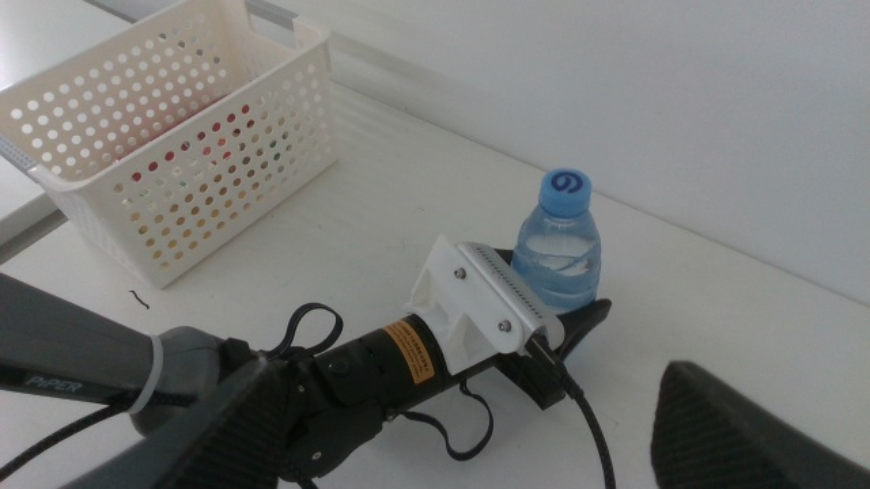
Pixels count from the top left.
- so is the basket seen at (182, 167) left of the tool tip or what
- Yes
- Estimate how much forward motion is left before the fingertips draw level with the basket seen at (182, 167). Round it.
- Approximately 38 cm
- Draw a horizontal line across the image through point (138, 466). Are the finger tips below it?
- No
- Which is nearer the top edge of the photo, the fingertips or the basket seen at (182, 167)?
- The basket seen at (182, 167)
